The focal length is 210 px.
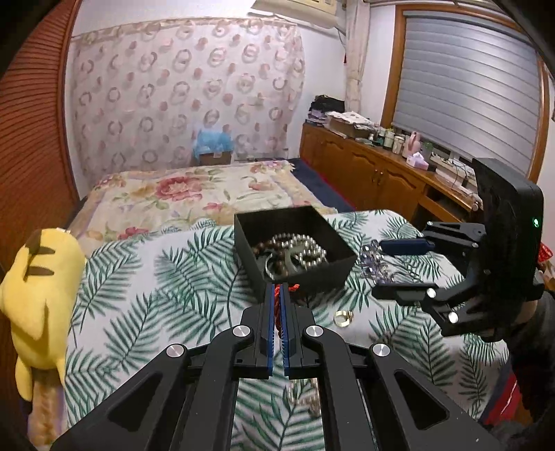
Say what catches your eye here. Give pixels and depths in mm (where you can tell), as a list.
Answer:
- yellow plush toy [38,298]
- gold ring [342,317]
- palm-leaf bedspread [146,278]: 254 mm

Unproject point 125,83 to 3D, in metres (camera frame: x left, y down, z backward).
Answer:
(1.325, -1.331, -1.134)

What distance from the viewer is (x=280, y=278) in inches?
8.55

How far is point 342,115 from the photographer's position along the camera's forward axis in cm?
164.3

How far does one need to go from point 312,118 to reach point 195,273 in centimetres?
227.9

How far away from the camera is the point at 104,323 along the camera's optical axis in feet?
0.601

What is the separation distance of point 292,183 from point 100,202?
1110 millimetres

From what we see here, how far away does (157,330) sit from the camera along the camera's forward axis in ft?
0.654

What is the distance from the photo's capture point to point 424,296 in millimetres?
127

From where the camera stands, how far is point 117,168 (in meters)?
1.552

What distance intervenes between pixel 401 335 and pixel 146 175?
1.436 metres

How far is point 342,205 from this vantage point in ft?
3.621

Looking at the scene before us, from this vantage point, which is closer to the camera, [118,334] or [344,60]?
[118,334]

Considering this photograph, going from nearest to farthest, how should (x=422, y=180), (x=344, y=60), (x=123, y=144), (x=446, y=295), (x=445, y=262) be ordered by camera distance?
(x=446, y=295) → (x=445, y=262) → (x=422, y=180) → (x=123, y=144) → (x=344, y=60)

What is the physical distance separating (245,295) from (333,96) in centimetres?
251.9

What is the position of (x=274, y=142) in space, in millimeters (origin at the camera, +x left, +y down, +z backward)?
(36, -989, -2100)

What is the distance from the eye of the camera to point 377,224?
1.426ft

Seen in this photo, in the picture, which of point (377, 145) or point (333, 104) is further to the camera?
point (333, 104)
